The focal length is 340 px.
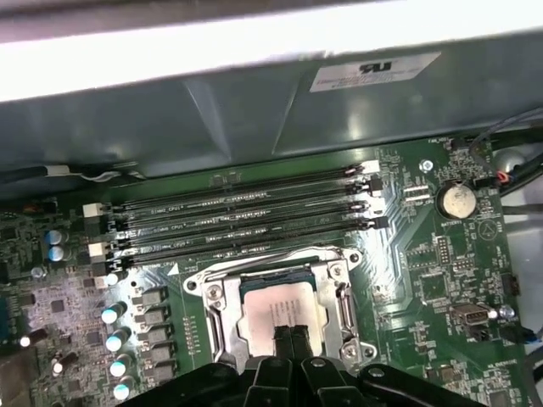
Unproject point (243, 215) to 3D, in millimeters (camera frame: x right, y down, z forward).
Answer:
(-16, 4, 193)

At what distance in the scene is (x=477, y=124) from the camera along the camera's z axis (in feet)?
0.630

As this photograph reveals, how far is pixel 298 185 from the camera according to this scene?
0.195 metres

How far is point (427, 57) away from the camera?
8.2cm

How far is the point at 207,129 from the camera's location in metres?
0.122

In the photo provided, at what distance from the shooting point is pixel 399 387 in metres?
0.097

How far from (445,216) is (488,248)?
1.35 inches

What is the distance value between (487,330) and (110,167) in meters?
0.233

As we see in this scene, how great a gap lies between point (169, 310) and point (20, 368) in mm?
80

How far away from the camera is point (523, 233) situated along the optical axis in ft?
0.726

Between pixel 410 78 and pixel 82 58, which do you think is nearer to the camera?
pixel 82 58

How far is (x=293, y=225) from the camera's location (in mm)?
194

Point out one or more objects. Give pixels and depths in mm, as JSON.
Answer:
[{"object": "cpu", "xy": [279, 313], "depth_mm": 186}, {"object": "socket", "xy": [218, 298], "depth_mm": 188}]

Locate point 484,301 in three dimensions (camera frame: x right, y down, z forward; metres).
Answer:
(0.130, 0.057, 0.203)

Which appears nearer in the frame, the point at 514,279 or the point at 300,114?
the point at 300,114

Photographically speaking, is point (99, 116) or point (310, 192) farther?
point (310, 192)

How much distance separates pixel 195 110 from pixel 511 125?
0.216 m

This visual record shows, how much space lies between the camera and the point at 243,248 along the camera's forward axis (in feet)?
0.632
